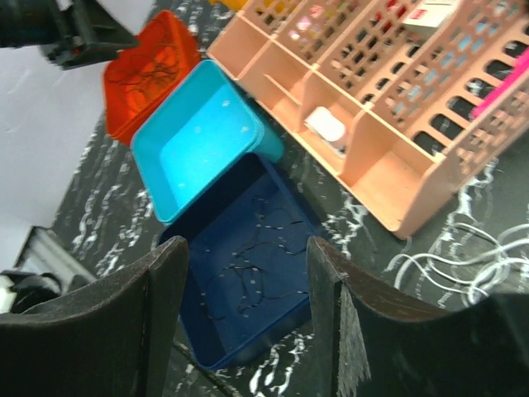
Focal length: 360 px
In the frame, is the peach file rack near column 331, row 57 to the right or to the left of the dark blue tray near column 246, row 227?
Right
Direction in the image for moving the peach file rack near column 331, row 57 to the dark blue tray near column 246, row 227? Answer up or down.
Down
